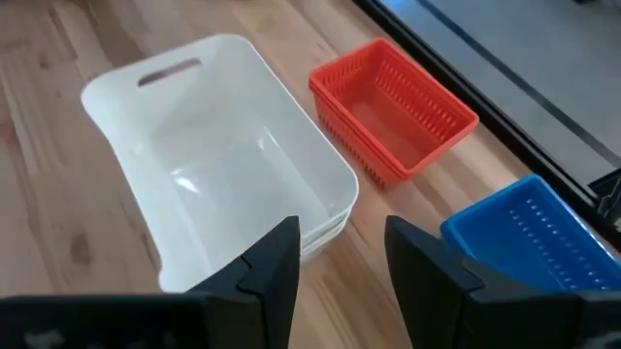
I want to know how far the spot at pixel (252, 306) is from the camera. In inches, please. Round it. around 2in
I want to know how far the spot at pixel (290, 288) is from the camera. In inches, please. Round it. around 3in
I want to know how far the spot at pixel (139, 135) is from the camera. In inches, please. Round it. around 12in
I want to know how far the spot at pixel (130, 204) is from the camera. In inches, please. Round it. around 13in
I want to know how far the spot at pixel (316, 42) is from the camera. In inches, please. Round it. around 18in
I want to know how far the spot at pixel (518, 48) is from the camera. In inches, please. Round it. around 71in
